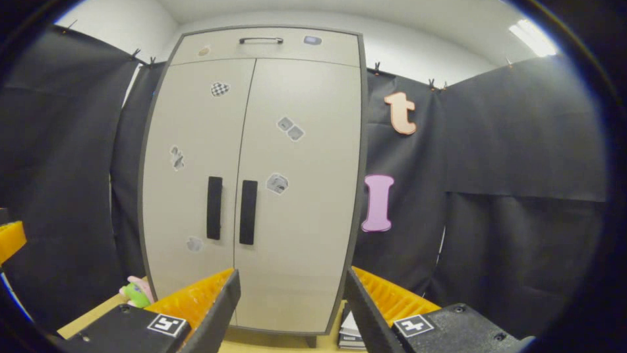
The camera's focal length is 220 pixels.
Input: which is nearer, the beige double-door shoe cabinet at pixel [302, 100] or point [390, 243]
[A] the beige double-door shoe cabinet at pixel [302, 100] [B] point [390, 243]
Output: [A] the beige double-door shoe cabinet at pixel [302, 100]
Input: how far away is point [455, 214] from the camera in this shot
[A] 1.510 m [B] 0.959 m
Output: [B] 0.959 m
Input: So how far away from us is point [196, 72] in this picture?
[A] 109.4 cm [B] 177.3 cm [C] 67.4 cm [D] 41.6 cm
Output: [D] 41.6 cm
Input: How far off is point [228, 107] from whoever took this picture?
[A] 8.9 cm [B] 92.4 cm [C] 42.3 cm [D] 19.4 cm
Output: [C] 42.3 cm
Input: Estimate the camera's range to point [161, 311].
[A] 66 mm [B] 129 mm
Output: [A] 66 mm
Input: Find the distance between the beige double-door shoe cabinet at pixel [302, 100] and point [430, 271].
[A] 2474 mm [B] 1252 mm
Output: [B] 1252 mm
